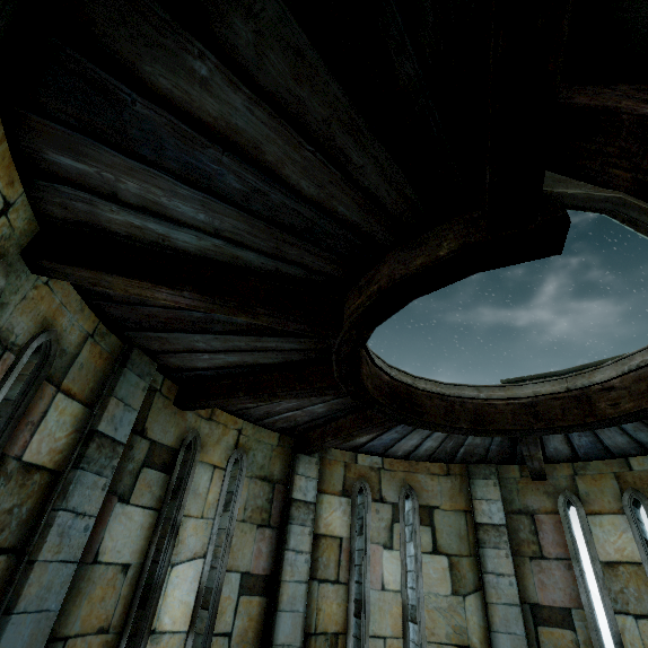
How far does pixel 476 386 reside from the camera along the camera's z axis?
509 cm

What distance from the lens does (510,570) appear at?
235 inches

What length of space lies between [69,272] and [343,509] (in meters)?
5.74

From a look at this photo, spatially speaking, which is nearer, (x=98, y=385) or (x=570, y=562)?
(x=98, y=385)

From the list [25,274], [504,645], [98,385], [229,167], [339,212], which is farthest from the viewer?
[504,645]

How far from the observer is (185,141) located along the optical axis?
212 centimetres

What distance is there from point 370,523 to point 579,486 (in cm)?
362

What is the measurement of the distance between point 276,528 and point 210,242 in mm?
4949

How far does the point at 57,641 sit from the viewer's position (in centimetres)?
336

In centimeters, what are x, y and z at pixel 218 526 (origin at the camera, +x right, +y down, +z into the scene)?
(-152, 291, 524)

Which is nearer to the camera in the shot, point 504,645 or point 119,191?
point 119,191

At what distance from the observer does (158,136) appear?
2.11 m

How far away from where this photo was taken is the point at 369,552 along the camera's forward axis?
623 centimetres

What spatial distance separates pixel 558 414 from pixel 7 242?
5715 mm

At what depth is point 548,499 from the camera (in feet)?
20.8

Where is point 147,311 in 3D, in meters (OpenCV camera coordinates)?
(-1.79, -0.14, 3.65)

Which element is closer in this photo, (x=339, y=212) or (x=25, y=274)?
(x=339, y=212)

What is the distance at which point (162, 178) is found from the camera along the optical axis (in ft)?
7.71

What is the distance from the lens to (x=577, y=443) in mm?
5614

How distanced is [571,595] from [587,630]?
41cm

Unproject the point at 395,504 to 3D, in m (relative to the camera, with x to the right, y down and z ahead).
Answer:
(1.33, 3.34, 6.78)

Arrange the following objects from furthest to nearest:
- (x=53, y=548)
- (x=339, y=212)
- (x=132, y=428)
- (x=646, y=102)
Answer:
(x=132, y=428) > (x=53, y=548) > (x=339, y=212) > (x=646, y=102)

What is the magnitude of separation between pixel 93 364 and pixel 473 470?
6.58m
